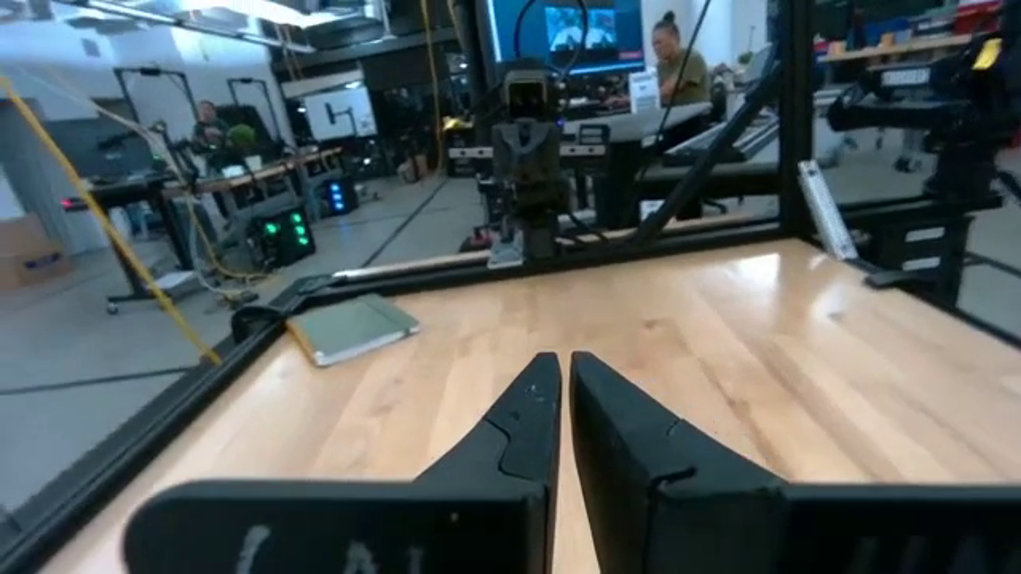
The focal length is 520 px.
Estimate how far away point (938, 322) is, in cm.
45.6
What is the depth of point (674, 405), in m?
0.408
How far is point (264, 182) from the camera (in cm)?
509.7
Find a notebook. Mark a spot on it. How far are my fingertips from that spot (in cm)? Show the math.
Where the fingertips would meet: at (562, 382), depth ≈ 11.0 cm
Notebook: at (342, 329), depth ≈ 65.5 cm
Ahead = object depth − fingertip depth = 65.5 − 11.0 = 54.5 cm
Right of the fingertips ≈ -22.9 cm
Down from the fingertips ≈ 2.9 cm
Total distance = √(ahead² + right² + down²) = √(54.5² + (-22.9)² + 2.9²) = 59.2 cm
